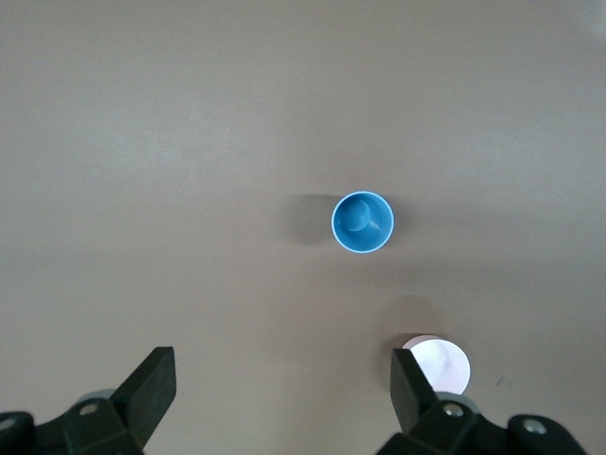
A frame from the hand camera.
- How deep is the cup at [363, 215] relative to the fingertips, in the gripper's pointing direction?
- 16.9 in
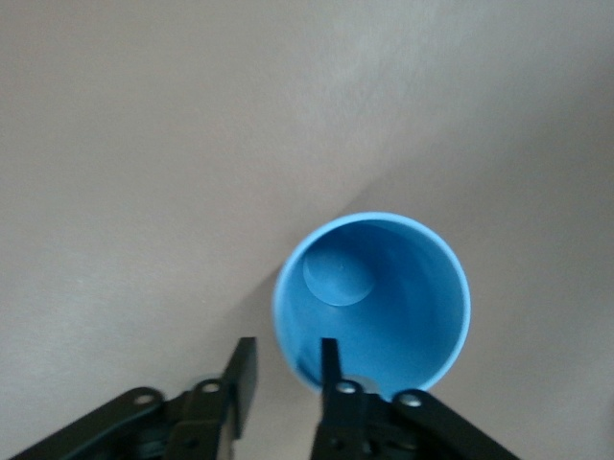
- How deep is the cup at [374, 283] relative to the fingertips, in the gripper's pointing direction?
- 3.4 in
